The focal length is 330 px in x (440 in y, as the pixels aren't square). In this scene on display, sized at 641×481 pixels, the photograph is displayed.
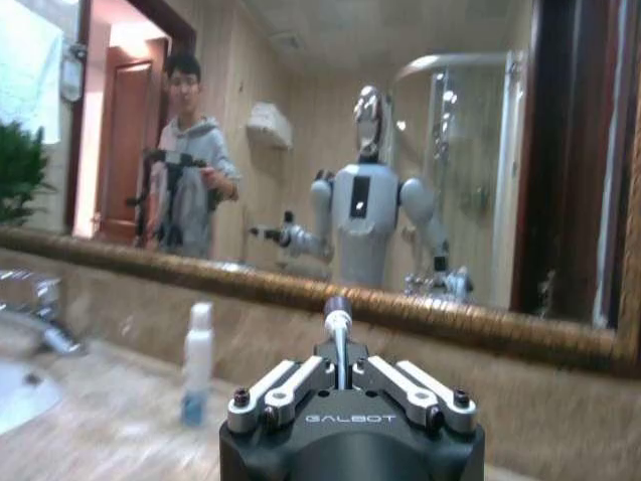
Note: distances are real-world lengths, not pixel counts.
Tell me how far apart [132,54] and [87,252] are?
7.289 ft

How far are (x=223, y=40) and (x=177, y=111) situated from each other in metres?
0.86

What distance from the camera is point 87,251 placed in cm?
77.1

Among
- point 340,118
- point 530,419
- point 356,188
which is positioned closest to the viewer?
point 530,419

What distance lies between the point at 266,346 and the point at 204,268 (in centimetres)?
17.1

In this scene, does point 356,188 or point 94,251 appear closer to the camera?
point 94,251

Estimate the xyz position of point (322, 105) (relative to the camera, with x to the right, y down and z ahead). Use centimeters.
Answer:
(1.8, -97.4, 317.6)

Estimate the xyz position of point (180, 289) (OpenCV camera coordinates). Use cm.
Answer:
(-29.2, 7.6, 68.7)

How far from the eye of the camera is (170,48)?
7.812 ft

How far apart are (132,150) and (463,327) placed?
255.3cm

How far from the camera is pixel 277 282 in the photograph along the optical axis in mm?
599

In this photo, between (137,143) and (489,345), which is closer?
(489,345)

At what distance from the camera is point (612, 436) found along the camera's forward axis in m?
0.44

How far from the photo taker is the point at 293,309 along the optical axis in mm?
600

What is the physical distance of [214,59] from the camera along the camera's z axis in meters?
2.44

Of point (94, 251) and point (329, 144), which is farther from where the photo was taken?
point (329, 144)

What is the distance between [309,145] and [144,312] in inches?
101.43

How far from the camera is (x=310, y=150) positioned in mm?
3164

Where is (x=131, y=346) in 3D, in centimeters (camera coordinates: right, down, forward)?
(-41.9, 17.6, 72.8)

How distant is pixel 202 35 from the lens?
8.140 feet

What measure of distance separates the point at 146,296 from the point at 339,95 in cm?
272.3

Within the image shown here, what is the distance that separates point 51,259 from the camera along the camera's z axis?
0.83 meters

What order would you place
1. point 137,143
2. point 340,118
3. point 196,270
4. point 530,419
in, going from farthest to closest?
point 340,118, point 137,143, point 196,270, point 530,419
